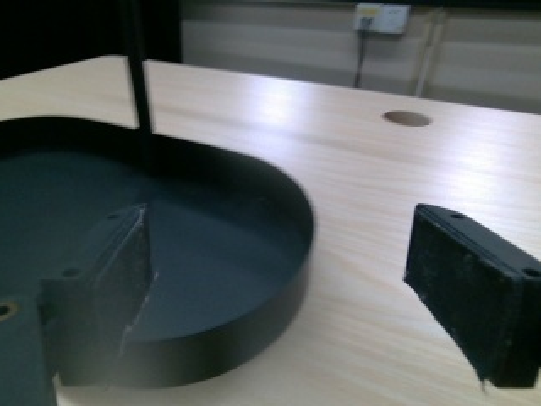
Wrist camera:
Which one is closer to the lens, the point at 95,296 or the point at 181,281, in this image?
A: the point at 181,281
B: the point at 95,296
B: the point at 95,296
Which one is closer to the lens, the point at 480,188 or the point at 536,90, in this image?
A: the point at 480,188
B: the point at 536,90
A: the point at 480,188
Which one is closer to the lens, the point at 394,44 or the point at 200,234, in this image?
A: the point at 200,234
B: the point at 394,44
A: the point at 200,234
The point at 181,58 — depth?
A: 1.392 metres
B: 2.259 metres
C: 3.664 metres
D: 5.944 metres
A: 1.392 metres
